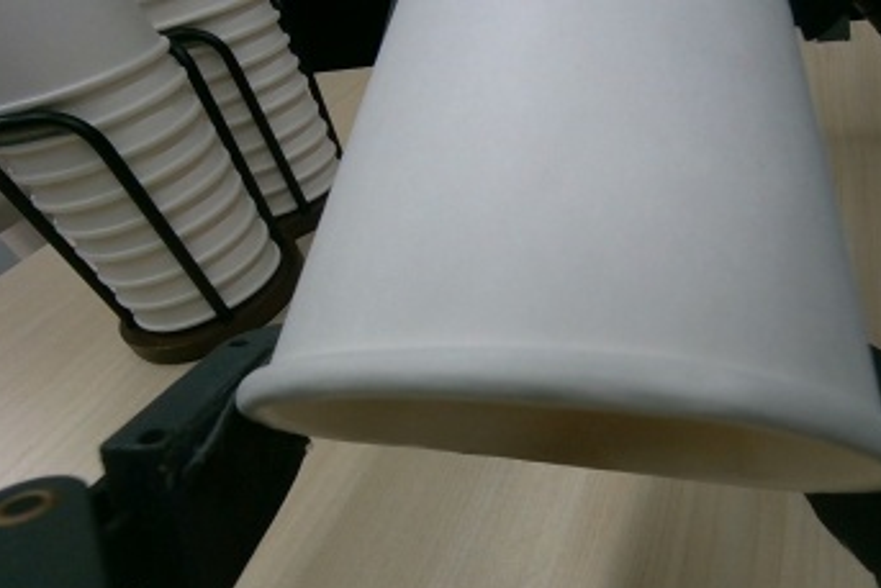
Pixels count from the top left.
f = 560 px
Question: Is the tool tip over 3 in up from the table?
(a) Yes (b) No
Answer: a

